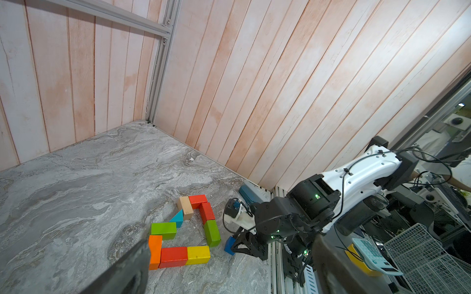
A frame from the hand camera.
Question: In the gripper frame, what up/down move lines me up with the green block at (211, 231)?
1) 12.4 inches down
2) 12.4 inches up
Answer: 1)

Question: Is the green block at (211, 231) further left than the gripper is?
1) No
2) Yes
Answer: 2)

